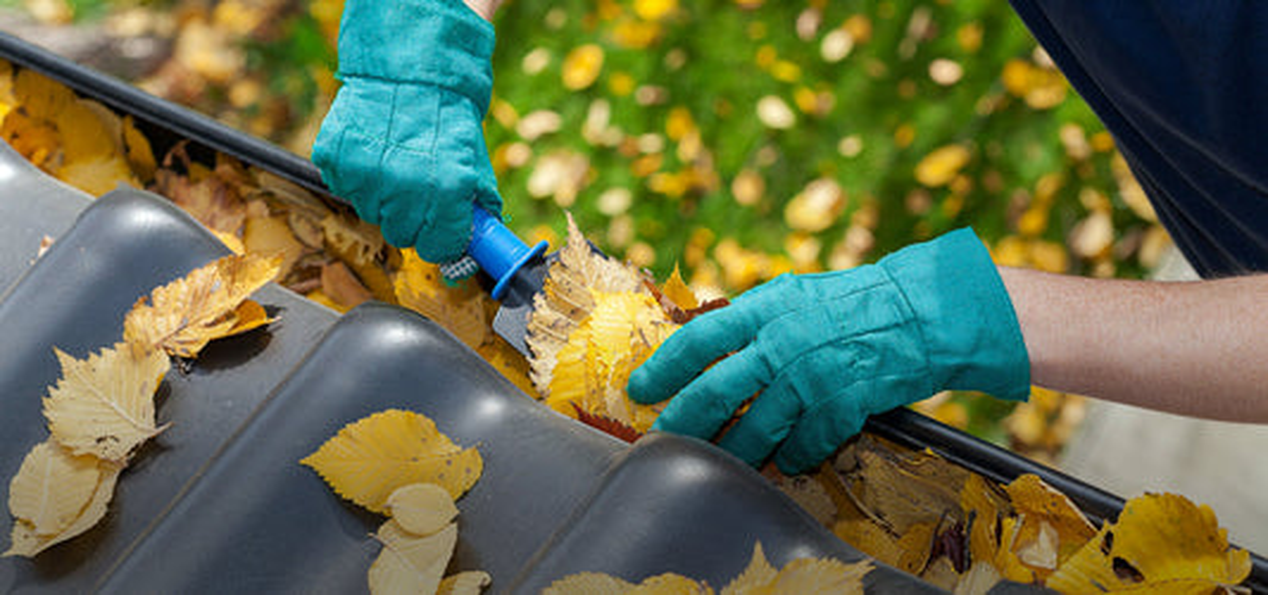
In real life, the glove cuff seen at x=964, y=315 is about 10.3 cm long.
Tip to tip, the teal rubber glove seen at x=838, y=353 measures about 22.2 cm.
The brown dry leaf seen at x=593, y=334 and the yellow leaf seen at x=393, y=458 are 14.3 cm apart.
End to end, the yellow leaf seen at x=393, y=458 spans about 9.0 cm.
